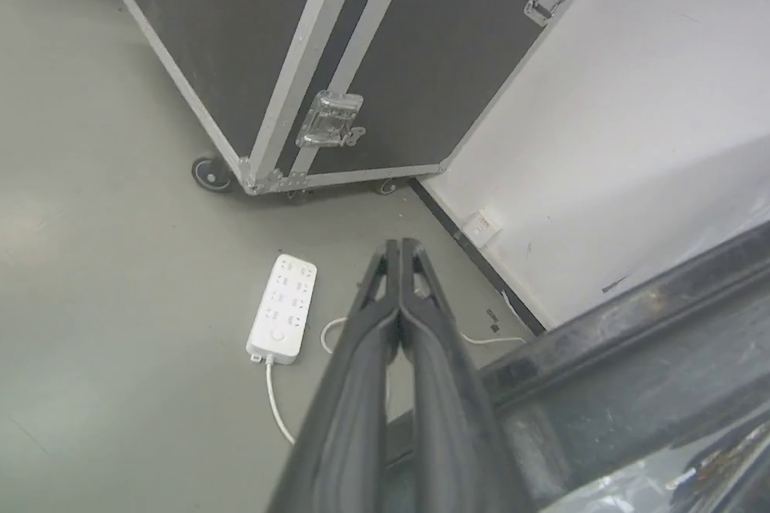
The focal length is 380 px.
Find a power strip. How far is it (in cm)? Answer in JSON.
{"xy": [275, 337], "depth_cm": 72.0}
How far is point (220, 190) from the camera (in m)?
0.97
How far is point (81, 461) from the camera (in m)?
0.48
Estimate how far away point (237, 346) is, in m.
0.70
